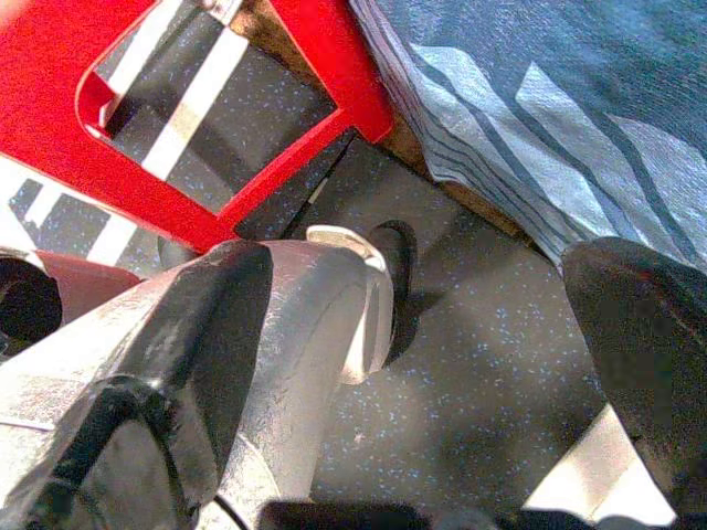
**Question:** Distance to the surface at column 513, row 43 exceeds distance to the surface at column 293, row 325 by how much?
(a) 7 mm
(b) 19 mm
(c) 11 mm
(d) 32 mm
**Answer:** (d)

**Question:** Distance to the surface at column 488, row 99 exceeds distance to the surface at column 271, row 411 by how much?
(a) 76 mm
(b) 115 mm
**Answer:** (b)

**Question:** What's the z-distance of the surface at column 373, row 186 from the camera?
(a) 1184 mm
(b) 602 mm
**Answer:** (b)

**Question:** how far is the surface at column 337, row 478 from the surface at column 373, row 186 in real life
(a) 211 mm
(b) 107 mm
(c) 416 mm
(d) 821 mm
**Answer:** (c)

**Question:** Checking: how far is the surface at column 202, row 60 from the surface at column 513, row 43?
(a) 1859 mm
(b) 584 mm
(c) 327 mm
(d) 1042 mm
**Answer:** (b)

